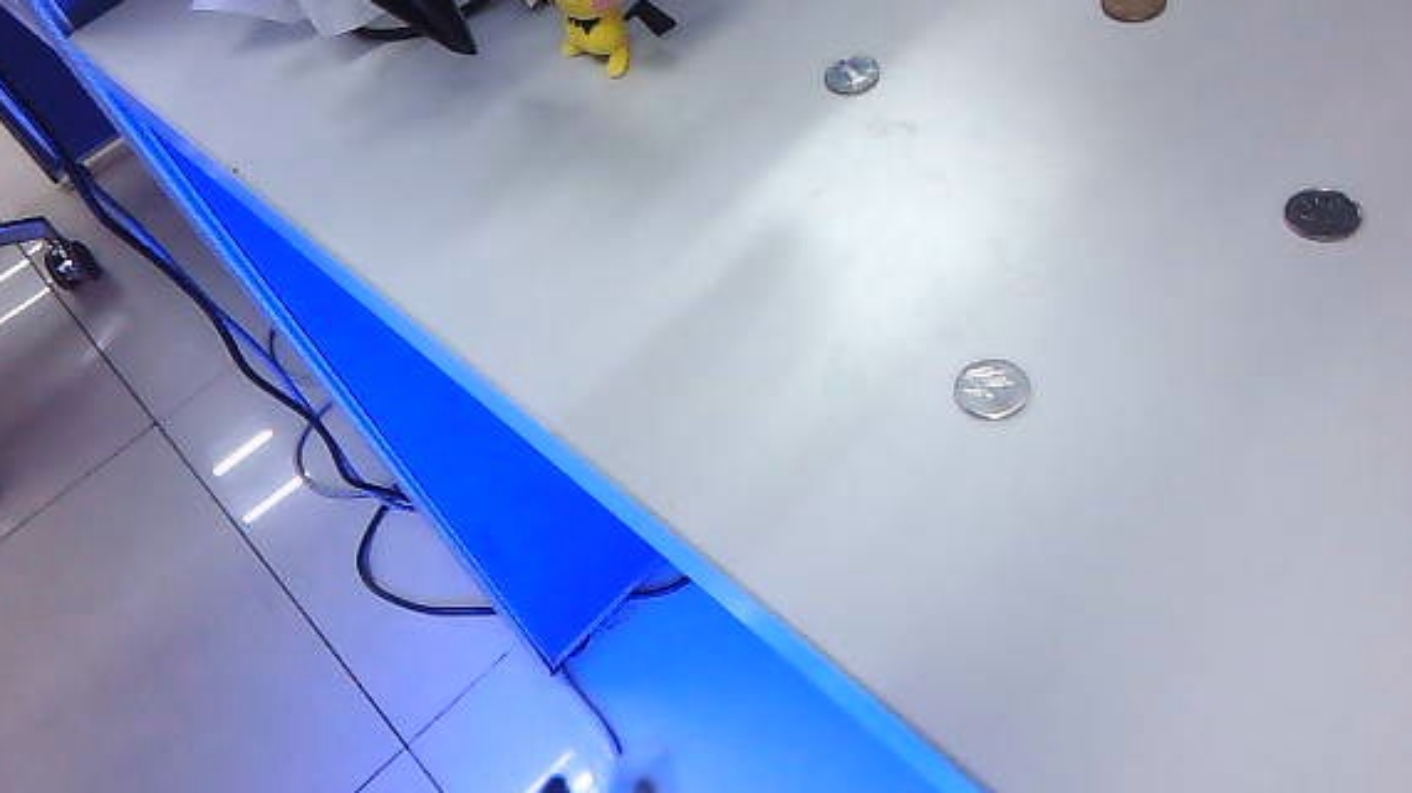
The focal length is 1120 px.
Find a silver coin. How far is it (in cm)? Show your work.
Pixel: (994, 387)
Edge pixels: (954, 390), (1031, 390)
Apparent span = 1031 - 954 = 77 px
Real span ≈ 1.9 cm
Distance = focal length × real span / apparent span = 1120 × 1.9 / 77 = 27.6 cm
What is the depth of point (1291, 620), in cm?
24.2
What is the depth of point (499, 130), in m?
0.41
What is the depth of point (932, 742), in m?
0.24
